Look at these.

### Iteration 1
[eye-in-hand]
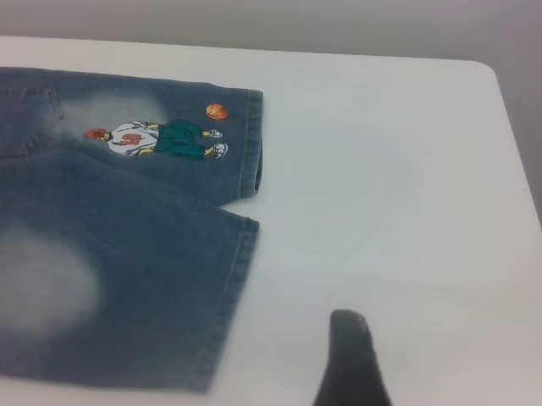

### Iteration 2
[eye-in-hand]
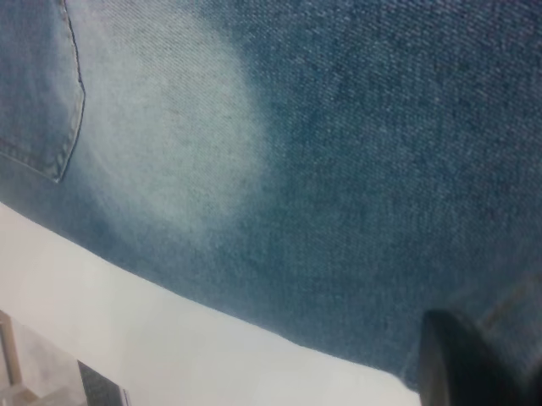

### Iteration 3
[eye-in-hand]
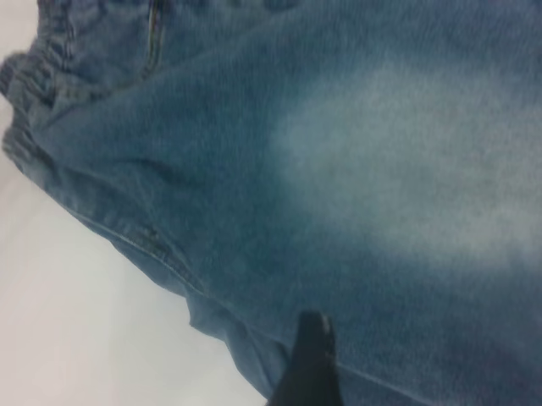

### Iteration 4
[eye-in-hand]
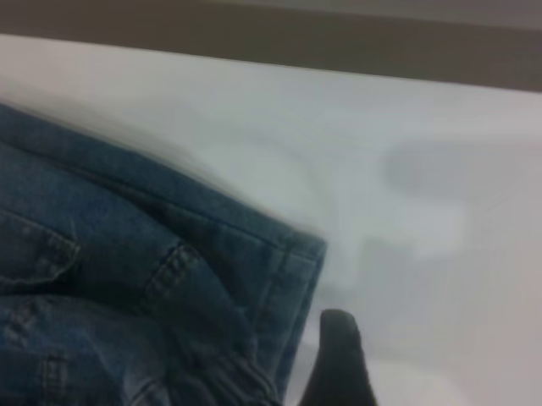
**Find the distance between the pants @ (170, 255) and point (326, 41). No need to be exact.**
Approx. 7 inches.

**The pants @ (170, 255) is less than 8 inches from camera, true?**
No.

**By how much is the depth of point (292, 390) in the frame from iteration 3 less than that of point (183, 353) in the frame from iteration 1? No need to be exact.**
14 inches.

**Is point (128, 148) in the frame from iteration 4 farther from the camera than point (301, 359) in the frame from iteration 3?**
Yes.

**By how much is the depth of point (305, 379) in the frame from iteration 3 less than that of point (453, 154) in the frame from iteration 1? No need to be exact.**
20 inches.

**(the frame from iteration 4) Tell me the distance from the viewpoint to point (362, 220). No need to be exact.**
Approx. 12 inches.

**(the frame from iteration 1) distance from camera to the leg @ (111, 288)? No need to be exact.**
Approx. 19 inches.

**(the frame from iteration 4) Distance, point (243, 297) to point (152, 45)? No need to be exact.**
Approx. 7 inches.

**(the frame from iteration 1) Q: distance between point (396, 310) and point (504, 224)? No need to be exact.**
Approx. 6 inches.

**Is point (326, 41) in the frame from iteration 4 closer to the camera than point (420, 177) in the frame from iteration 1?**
Yes.

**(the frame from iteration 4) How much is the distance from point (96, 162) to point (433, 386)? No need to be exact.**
Approx. 10 inches.

